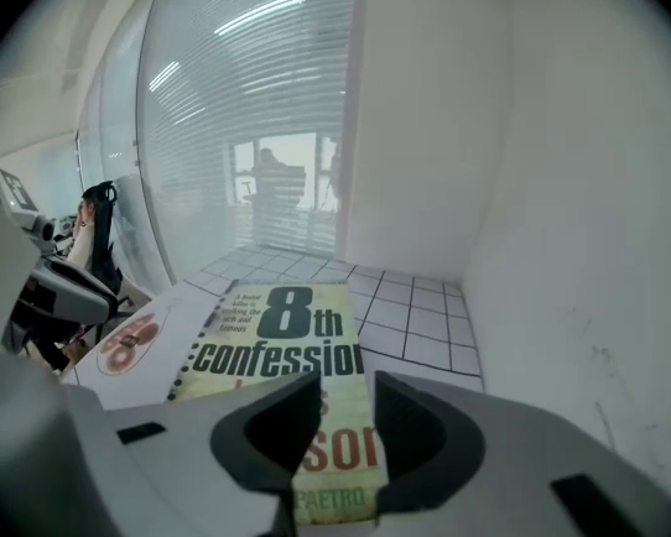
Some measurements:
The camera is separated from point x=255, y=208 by 51.0cm.
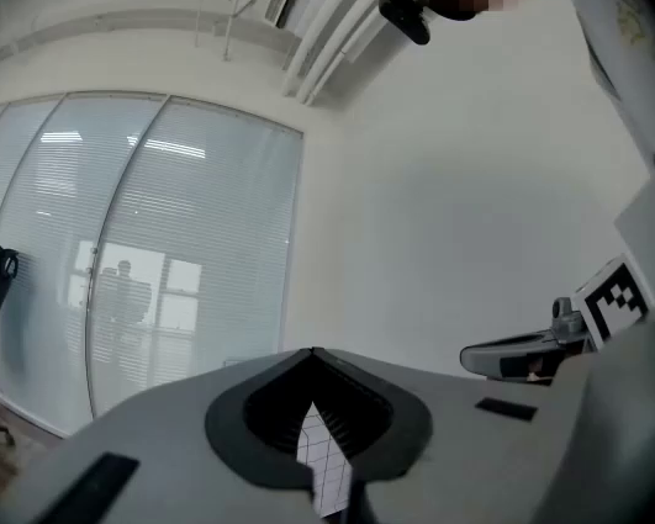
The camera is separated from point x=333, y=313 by 112.5cm.
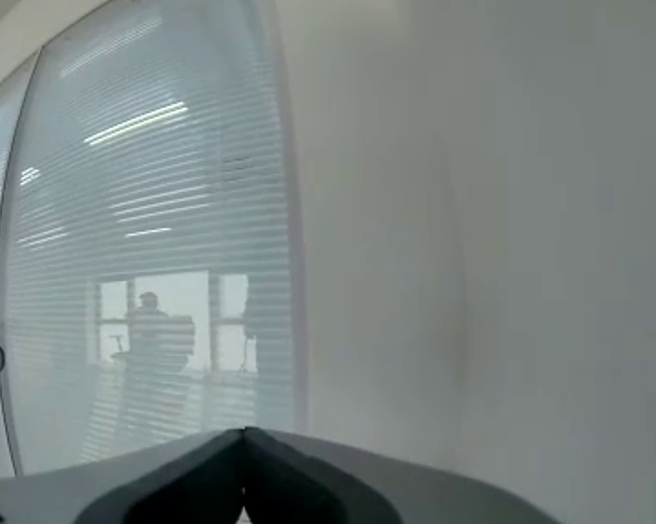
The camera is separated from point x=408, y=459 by 43.4cm.
